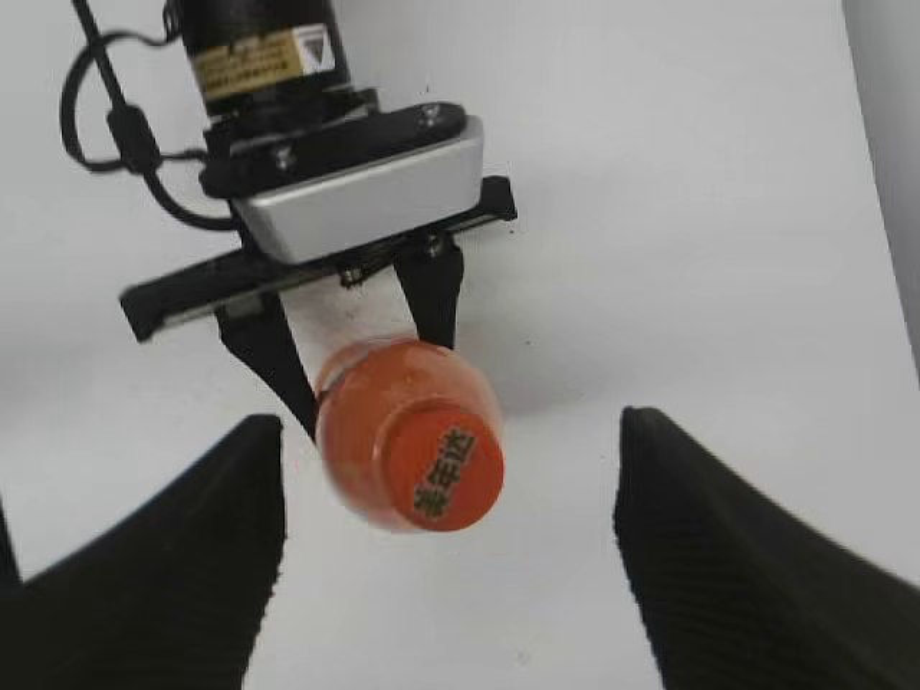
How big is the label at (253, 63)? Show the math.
Physical size ≈ 4.9 cm
Endpoints: (198, 78), (331, 44)
Size in pixels = √((331 - 198)² + (78 - 44)²) = 137 px
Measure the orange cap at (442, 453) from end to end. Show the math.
Physical size ≈ 3.0 cm
Endpoints: (442, 404), (442, 531)
Size in pixels = 531 - 404 = 127 px
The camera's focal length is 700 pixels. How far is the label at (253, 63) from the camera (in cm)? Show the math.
Depth = focal length · physical size / size in pixels = 700 · 4.9 / 137 = 25.0 cm
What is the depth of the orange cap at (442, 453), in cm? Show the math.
Depth = focal length · physical size / size in pixels = 700 · 3.0 / 127 = 16.5 cm
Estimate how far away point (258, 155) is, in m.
0.20
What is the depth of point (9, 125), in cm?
36.5
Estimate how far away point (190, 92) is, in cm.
38.2
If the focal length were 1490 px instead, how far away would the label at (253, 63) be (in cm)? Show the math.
Depth = focal length · physical size / size in pixels = 1490 · 4.9 / 137 = 53.3 cm
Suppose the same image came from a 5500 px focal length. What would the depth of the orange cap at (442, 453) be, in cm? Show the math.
Depth = focal length · physical size / size in pixels = 5500 · 3.0 / 127 = 129.9 cm
